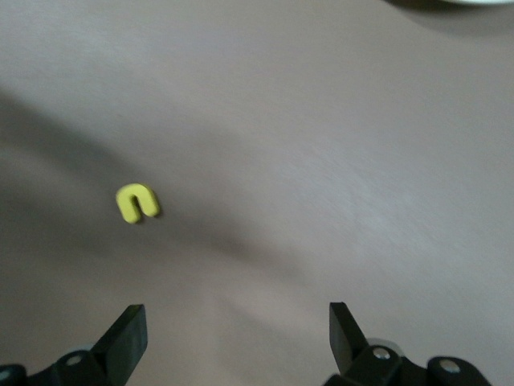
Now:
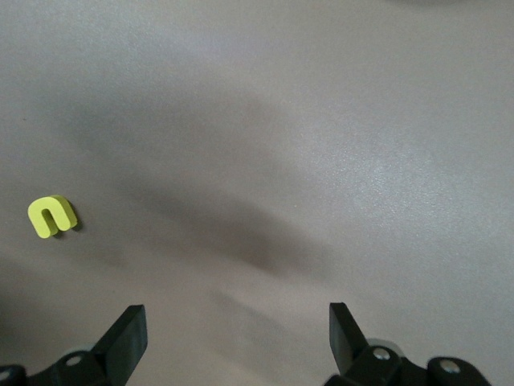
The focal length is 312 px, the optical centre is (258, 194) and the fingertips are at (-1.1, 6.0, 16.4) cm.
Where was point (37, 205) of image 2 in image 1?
[125, 191]
